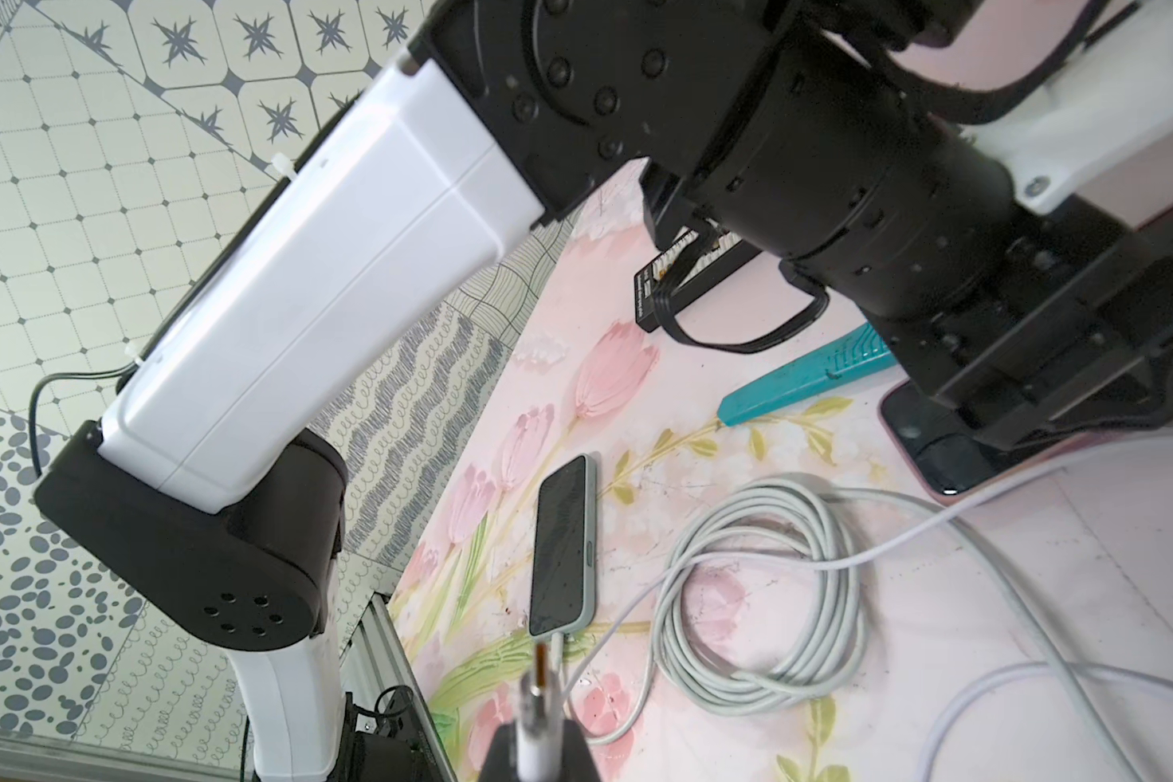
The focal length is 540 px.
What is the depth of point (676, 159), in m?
0.151
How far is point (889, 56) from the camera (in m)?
0.158
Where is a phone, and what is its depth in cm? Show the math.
Location: (562, 606)
Edges: (561, 632), (564, 466)
Apparent span = √((564 - 561)² + (632 - 466)²) = 166 px
Physical span ≈ 14.5 cm
Distance from the camera = focal length × physical span / apparent span = 540 × 14.5 / 166 = 47.2 cm
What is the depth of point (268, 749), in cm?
36.0
